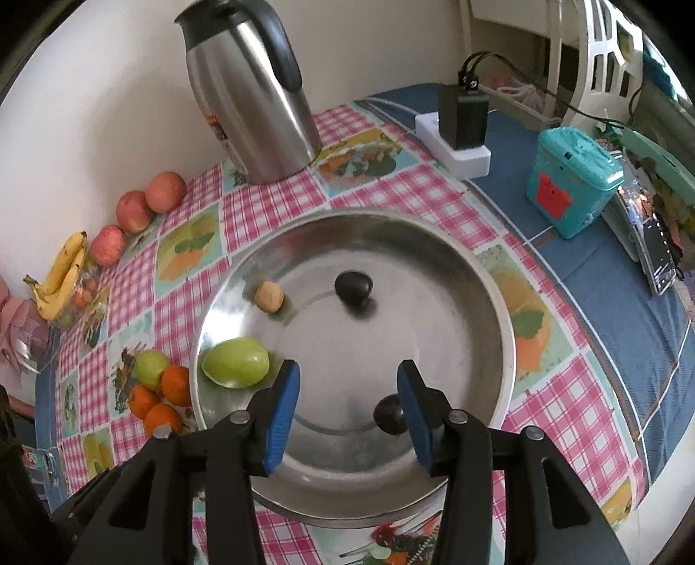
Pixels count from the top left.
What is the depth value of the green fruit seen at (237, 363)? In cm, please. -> 17.6
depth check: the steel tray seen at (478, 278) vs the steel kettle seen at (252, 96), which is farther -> steel kettle
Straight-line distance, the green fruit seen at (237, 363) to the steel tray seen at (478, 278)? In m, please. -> 0.178
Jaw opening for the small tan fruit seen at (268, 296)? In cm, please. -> 2.6
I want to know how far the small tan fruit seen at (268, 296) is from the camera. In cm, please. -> 21.3
